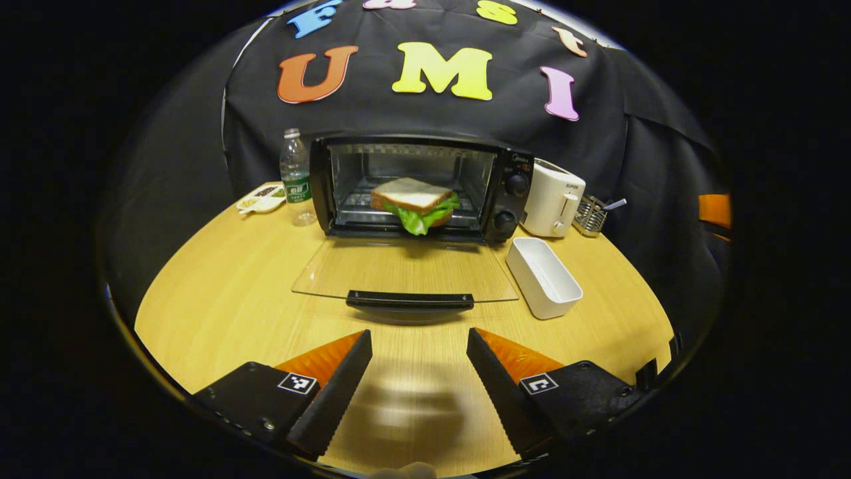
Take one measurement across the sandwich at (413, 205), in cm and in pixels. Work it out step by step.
Physical size ≈ 13.6 cm
Edge pixels: (371, 194), (450, 216)
Size in the image = sqrt((450 - 371)^2 + (216 - 194)^2) = 82 px
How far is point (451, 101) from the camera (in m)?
0.522
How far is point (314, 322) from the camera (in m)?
0.213
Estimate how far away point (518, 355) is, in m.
0.099
